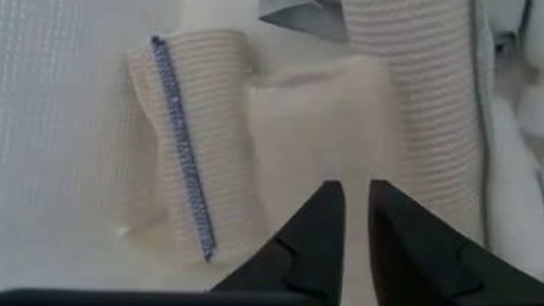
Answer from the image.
[request] hey which is further back, the point at 70,302 or the point at 378,223
(A) the point at 378,223 (B) the point at 70,302
[reply] A
[request] For this photo, is the point at 288,265 or the point at 102,225 closer to the camera?
(A) the point at 102,225 (B) the point at 288,265
[reply] B
[request] Depth order question: does the point at 105,252 come after the point at 323,268 going away from the camera?
(A) Yes (B) No
[reply] A
